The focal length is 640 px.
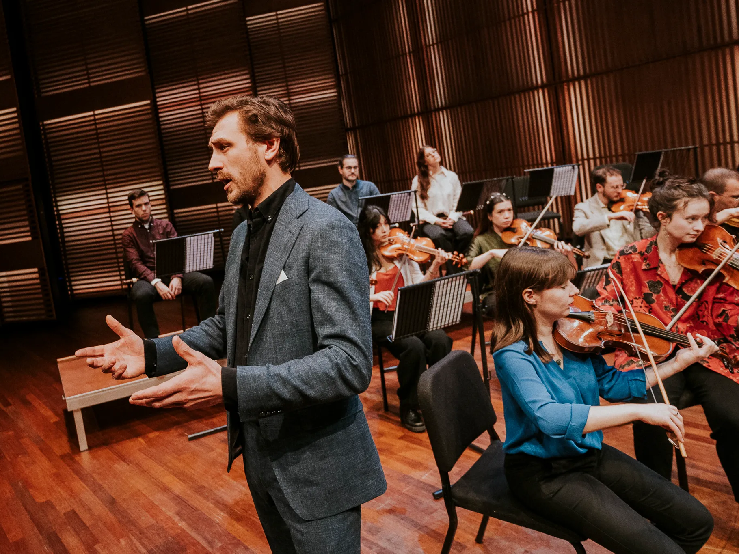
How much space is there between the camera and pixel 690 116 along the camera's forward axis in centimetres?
589

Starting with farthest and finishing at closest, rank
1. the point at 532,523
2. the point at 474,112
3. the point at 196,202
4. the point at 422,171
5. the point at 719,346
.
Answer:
the point at 196,202 > the point at 474,112 > the point at 422,171 > the point at 719,346 > the point at 532,523

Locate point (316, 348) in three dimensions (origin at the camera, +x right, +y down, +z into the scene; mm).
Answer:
(-110, 150, 1343)

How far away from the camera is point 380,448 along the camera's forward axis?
3.51 meters

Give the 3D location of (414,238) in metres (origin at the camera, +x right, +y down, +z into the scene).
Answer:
(0.36, -0.31, 5.09)

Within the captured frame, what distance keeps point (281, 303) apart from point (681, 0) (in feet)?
19.3

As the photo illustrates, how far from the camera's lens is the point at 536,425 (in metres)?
1.76

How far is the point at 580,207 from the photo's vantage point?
476 centimetres

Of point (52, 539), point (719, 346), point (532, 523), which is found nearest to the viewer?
point (532, 523)

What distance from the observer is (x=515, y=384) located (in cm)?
177

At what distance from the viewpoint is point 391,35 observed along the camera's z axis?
342 inches

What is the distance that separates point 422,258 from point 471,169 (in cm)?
385

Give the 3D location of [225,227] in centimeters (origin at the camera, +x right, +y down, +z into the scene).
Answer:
(-211, -73, 945)

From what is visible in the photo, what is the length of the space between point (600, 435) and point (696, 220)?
3.36ft

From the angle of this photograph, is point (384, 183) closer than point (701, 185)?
No

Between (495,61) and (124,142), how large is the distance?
5261 millimetres

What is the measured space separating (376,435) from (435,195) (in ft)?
11.4

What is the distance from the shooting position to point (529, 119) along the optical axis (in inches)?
289

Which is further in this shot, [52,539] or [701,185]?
[52,539]

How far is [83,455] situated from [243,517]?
158cm

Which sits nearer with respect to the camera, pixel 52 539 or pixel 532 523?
pixel 532 523

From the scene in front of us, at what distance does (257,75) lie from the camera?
9.04 metres

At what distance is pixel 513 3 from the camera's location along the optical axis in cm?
717
